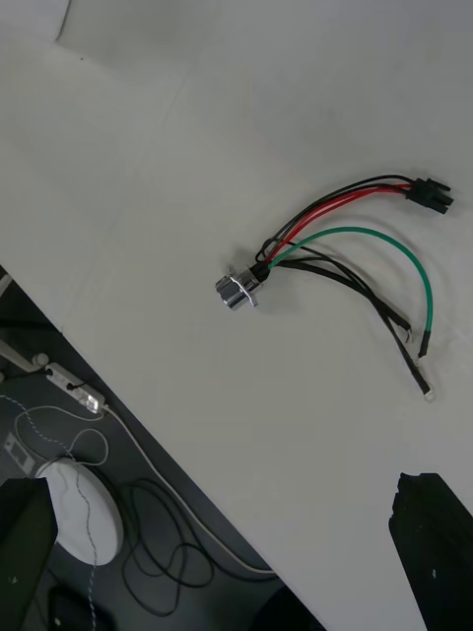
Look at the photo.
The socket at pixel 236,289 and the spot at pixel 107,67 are 22.1 centimeters apart.
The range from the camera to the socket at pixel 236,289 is 30.0 centimeters.
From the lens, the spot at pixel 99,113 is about 33.9 centimeters away.
